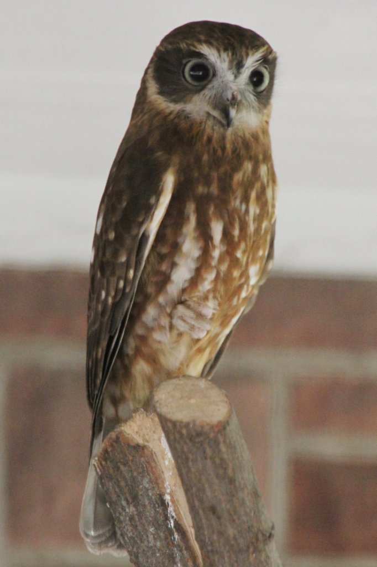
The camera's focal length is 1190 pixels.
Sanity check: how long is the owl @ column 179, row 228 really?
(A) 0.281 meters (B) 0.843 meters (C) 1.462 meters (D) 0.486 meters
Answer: A
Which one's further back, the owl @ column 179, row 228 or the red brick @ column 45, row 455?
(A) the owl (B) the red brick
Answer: B
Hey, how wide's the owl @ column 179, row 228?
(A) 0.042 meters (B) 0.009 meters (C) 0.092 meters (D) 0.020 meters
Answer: C
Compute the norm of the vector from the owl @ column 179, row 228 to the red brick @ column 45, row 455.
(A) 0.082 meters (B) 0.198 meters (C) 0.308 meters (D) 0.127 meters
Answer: C
